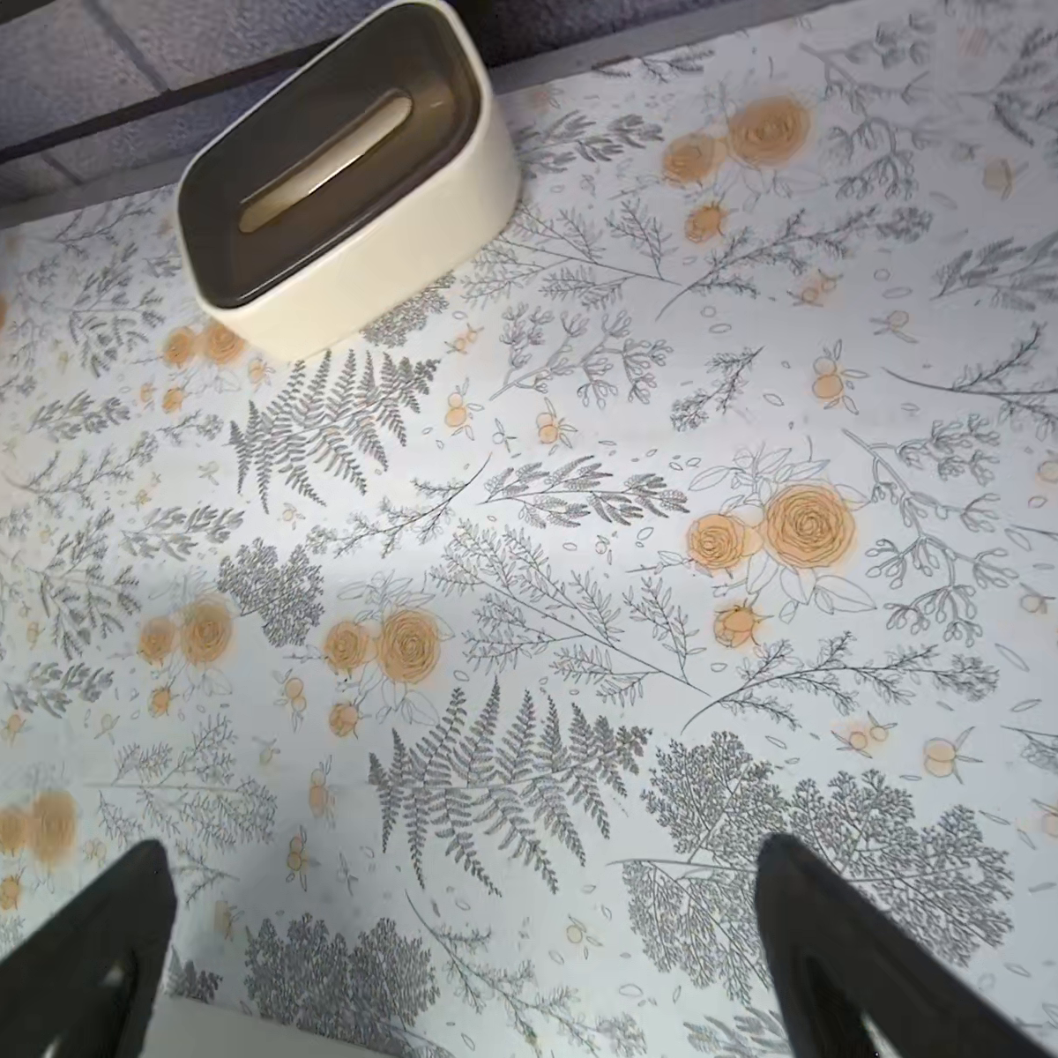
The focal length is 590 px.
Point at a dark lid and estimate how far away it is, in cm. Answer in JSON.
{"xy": [388, 93], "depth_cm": 33.1}
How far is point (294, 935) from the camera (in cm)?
34.0
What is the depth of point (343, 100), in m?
0.341
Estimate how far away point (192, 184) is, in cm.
36.5
